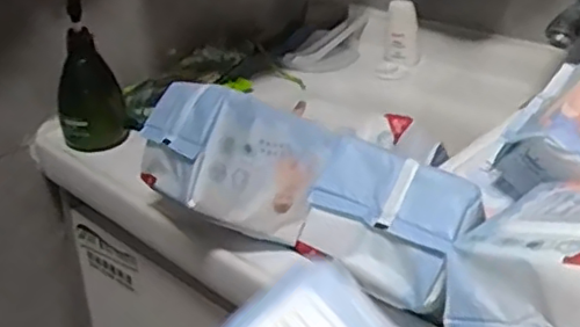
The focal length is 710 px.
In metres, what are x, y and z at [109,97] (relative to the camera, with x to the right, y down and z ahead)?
(-0.192, -0.070, 0.751)

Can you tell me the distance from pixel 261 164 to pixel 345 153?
74 mm

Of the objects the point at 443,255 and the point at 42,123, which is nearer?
the point at 443,255

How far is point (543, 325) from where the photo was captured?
39.5cm

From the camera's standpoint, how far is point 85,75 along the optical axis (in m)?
0.710

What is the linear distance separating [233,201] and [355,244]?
0.331 feet

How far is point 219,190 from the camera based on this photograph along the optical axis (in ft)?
1.671

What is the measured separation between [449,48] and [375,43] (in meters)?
0.103

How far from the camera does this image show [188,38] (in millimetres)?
877

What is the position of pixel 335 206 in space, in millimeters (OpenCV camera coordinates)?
(31, 29, 480)

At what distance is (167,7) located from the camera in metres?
0.822

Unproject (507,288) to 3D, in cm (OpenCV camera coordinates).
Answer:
(12.3, 7.1, 40.7)

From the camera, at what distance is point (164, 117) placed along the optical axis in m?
0.564

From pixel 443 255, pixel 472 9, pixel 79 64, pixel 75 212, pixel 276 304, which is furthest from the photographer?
pixel 472 9

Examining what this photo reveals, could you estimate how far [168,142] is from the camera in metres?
0.535

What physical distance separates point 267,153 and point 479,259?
0.598 ft

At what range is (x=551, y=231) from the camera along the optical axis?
41.8 cm

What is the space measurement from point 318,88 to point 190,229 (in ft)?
1.214

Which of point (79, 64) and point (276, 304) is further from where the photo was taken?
point (79, 64)

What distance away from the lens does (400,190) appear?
1.540 feet

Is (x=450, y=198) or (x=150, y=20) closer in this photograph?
(x=450, y=198)

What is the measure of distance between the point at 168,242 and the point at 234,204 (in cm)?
9.9

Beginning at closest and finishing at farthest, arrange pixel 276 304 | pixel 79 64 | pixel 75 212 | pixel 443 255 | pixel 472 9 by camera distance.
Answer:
pixel 276 304, pixel 443 255, pixel 79 64, pixel 75 212, pixel 472 9
